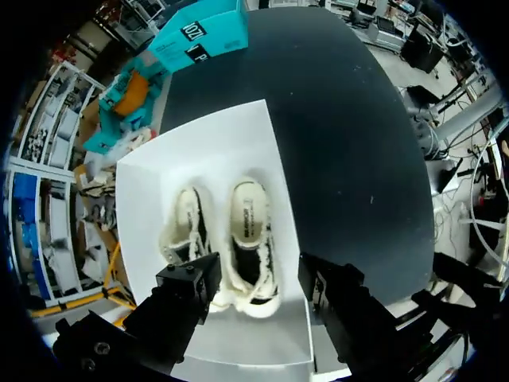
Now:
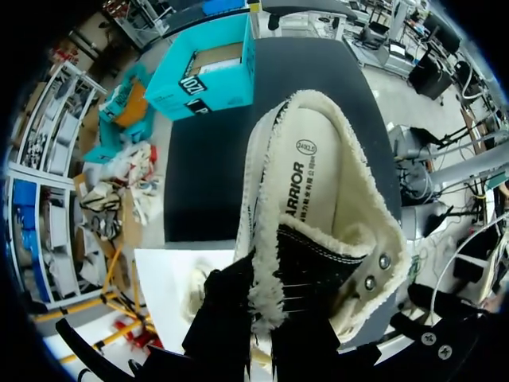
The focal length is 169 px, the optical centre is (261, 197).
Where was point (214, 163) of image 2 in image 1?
[212, 90]
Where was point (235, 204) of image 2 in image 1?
hidden
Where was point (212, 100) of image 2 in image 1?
[211, 45]
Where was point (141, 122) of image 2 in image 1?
[141, 108]
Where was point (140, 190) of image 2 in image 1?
hidden
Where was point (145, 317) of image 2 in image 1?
hidden
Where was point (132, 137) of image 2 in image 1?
[132, 124]
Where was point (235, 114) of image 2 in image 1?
[232, 55]
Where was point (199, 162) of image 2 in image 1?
[197, 93]
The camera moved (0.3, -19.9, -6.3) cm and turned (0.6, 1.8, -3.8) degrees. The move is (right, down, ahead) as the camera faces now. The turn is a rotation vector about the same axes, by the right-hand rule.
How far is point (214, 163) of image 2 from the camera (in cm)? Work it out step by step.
Same point in image 1: (212, 90)
Lens distortion: too large to triangulate
Depth by eye ~ 43.1 cm
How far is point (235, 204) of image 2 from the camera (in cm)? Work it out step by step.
Same point in image 1: hidden, so can't triangulate
Depth by eye ~ 41.1 cm
